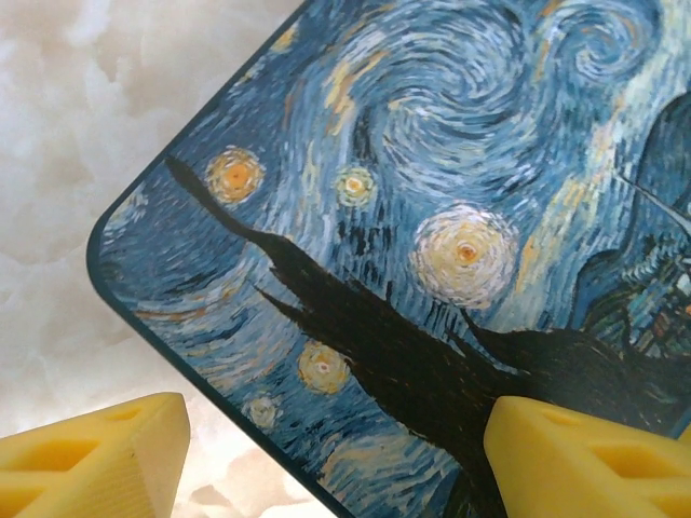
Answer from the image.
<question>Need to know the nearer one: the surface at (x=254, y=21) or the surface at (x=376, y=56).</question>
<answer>The surface at (x=376, y=56) is the nearer one.</answer>
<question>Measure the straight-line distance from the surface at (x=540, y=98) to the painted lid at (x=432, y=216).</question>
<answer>About 3.8 cm, straight-line.</answer>
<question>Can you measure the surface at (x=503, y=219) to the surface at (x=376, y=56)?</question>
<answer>~4.8 cm</answer>
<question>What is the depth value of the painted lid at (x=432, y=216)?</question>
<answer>Approximately 9.6 cm.</answer>
